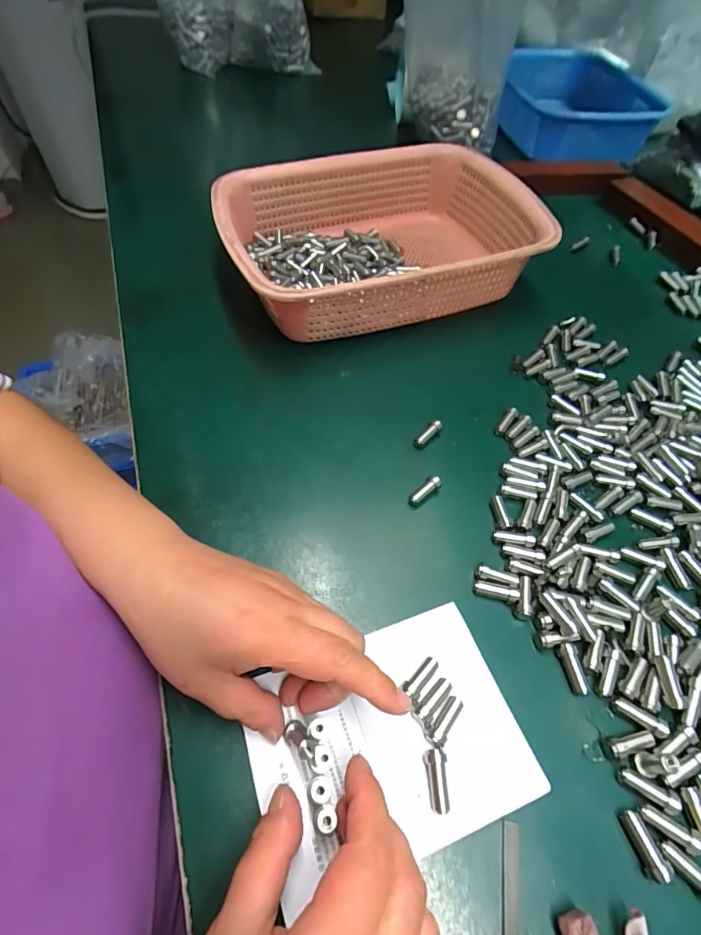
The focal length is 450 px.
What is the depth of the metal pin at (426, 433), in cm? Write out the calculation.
Opposite edges: (414, 447), (441, 421)
Real span ≈ 2.9 cm
Span in pixels = √((441 - 414)² + (447 - 421)²) = 37 px
Distance = focal length · real span / span in pixels = 450 · 2.9 / 37 = 35.3 cm
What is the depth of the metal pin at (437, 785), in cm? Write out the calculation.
Opposite edges: (431, 748), (442, 815)
Real span ≈ 3.4 cm
Span in pixels = √((442 - 431)² + (815 - 748)²) = 68 px
Distance = focal length · real span / span in pixels = 450 · 3.4 / 68 = 22.5 cm
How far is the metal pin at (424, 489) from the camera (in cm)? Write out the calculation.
Opposite edges: (409, 505), (440, 477)
Real span ≈ 3.0 cm
Span in pixels = √((440 - 409)² + (505 - 477)²) = 42 px
Distance = focal length · real span / span in pixels = 450 · 3.0 / 42 = 32.1 cm
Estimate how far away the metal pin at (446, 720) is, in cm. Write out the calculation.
Opposite edges: (460, 700), (436, 748)
Real span ≈ 2.9 cm
Span in pixels = √((460 - 436)² + (748 - 700)²) = 54 px
Distance = focal length · real span / span in pixels = 450 · 2.9 / 54 = 24.2 cm
